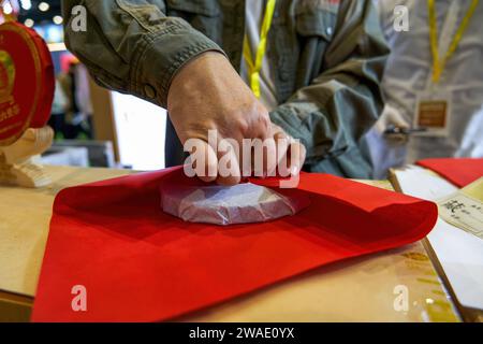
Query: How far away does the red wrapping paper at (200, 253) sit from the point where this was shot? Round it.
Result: 46 centimetres or so.
